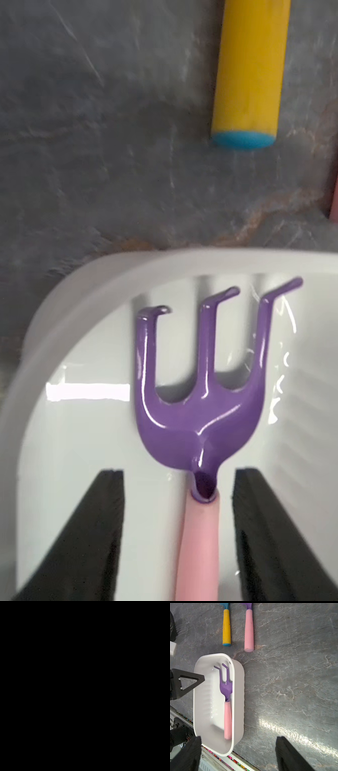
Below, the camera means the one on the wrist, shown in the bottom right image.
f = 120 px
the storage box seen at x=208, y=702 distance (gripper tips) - 12in
